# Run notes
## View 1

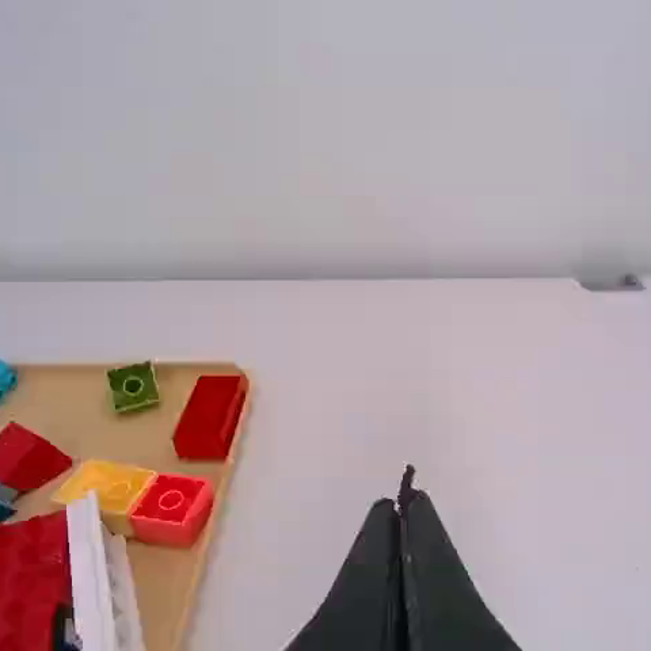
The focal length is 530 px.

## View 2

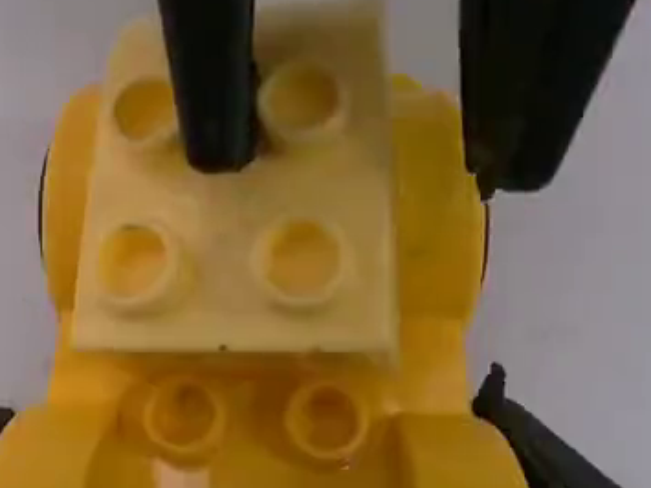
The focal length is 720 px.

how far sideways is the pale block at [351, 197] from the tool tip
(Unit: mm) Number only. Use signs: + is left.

-10

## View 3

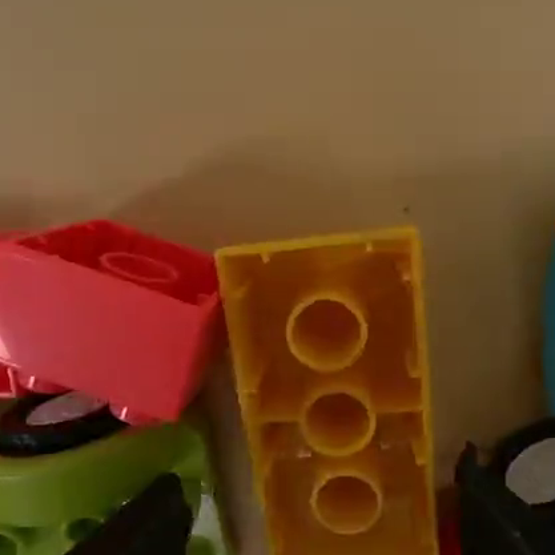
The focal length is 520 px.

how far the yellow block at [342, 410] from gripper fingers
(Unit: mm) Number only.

17

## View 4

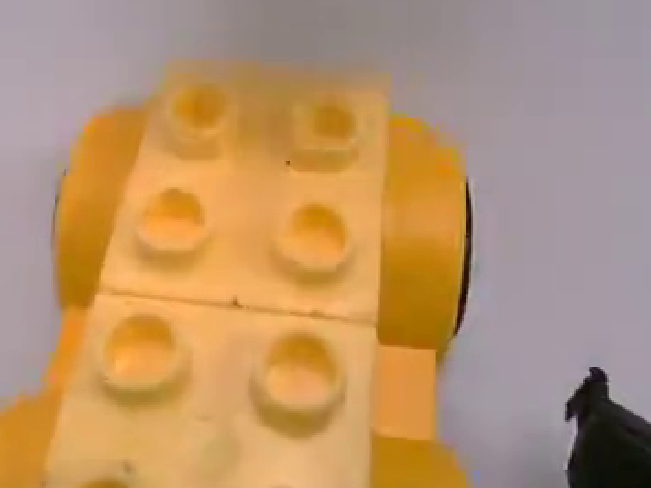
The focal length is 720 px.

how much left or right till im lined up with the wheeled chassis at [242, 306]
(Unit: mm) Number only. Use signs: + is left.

1

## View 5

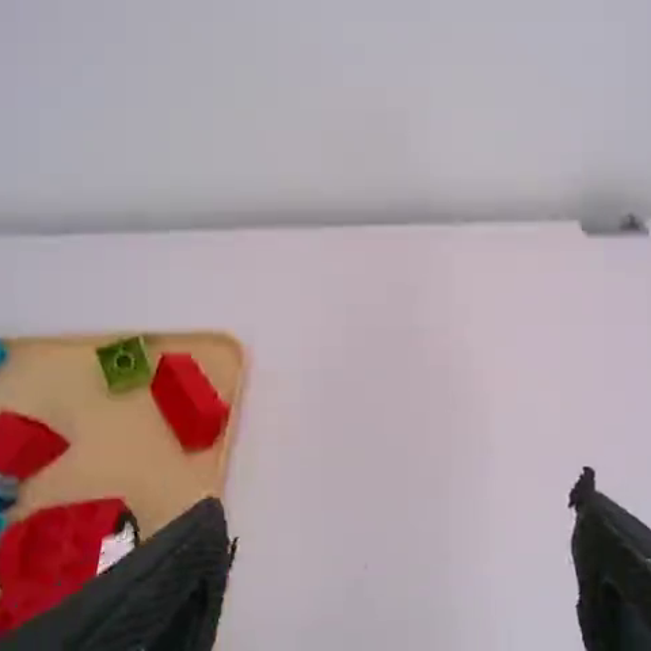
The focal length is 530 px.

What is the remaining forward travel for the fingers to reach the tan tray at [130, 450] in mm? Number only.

204

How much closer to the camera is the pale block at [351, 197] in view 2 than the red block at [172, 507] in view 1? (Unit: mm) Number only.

214

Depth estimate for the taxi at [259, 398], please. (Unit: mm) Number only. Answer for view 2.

81

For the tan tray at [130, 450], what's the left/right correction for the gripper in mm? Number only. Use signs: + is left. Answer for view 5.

175

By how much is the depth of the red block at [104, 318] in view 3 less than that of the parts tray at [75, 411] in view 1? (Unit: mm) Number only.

307

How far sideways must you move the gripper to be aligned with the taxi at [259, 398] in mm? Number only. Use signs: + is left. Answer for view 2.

-1

